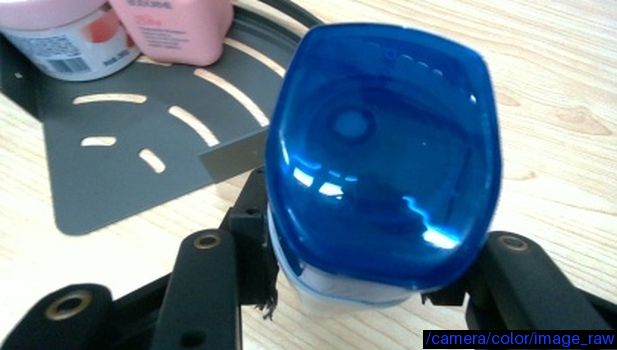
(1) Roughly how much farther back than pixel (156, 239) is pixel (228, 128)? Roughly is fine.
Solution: roughly 35 mm
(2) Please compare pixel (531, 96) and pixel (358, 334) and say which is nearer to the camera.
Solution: pixel (358, 334)
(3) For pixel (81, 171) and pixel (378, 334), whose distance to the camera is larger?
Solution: pixel (81, 171)
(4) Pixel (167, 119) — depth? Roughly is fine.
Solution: roughly 239 mm
